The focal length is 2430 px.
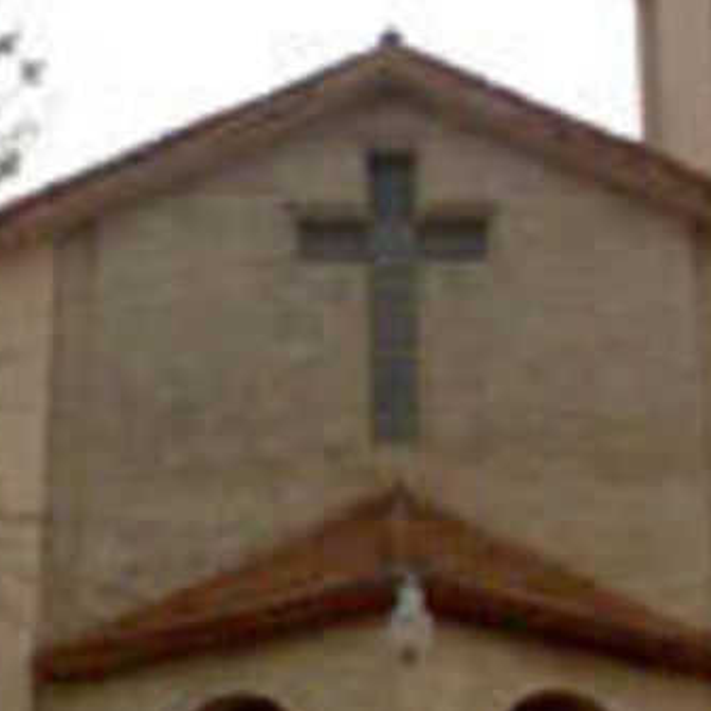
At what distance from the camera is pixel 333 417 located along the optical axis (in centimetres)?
1912

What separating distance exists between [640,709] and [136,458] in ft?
14.3

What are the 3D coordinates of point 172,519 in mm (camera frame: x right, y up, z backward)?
(-1413, -1265, -18781)

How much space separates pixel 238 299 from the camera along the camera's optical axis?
64.0 feet

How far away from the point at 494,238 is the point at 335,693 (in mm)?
4717

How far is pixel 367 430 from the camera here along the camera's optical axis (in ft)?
62.7

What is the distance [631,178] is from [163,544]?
4787 millimetres

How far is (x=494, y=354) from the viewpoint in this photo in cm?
1938

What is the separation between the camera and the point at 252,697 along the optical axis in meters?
17.1

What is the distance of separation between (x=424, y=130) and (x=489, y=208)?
3.06ft

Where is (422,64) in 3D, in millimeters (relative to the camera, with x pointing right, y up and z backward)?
(550, 2401, -19968)

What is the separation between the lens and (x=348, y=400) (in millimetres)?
19175

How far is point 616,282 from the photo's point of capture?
1963 centimetres

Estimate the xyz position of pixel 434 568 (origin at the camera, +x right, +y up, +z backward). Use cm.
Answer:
(54, -146, -1671)

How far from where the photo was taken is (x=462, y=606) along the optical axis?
1657 centimetres

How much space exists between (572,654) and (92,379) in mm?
4536

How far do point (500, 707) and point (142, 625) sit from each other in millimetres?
2847

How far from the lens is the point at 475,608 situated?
16.6 m
